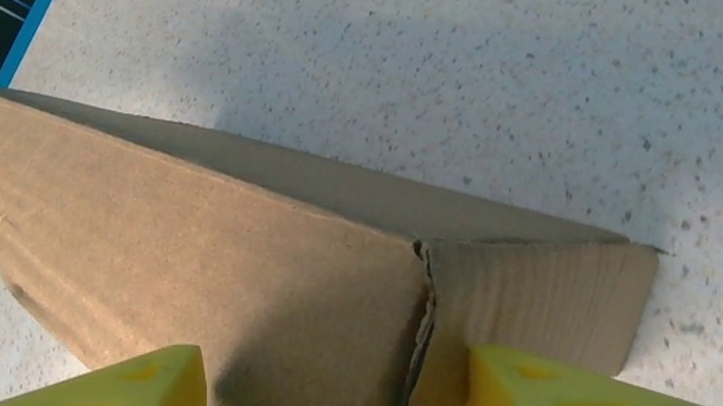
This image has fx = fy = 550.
[request] quick one: wrist camera frame, up or down for the fingers to point at the brown cardboard located at (x=332, y=286)
[reply] Up.
